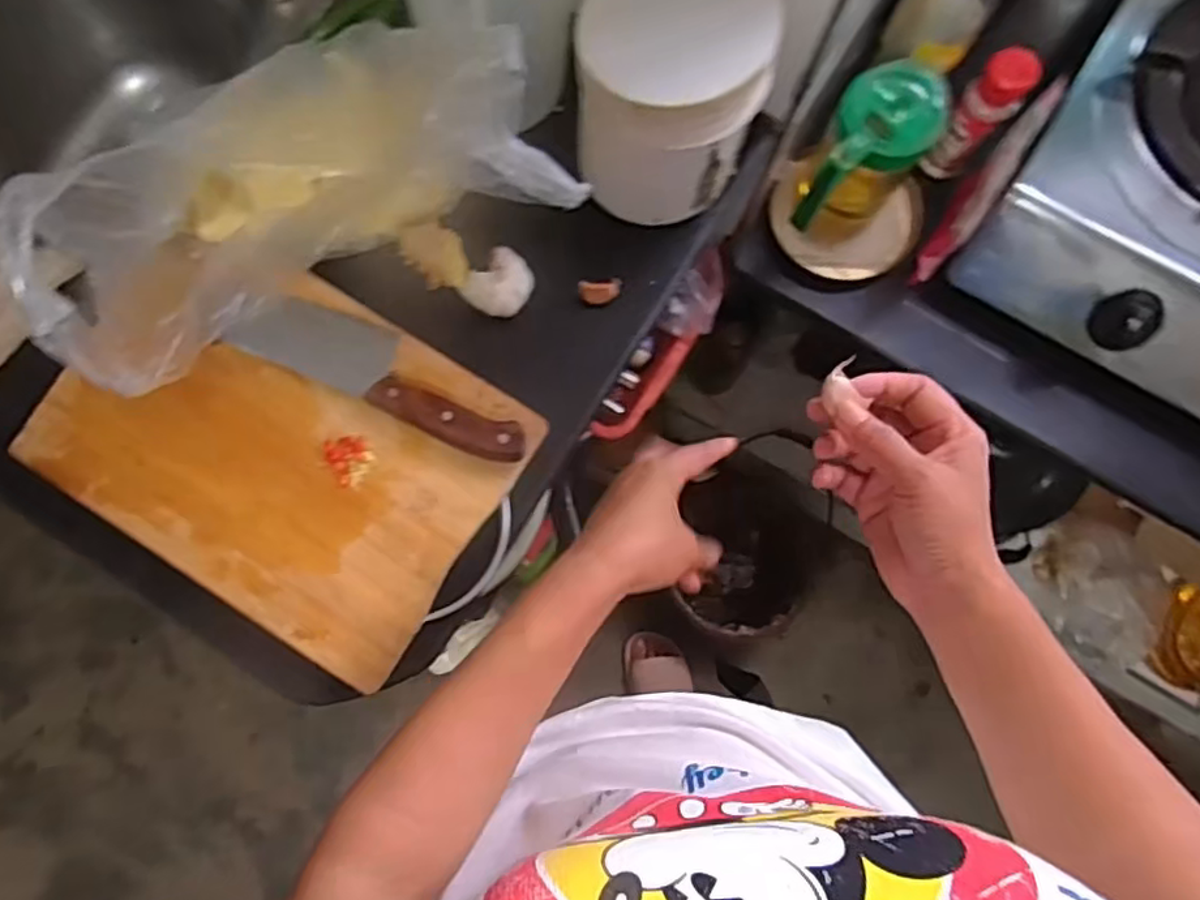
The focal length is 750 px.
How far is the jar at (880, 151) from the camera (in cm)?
69.1
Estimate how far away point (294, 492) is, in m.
0.555
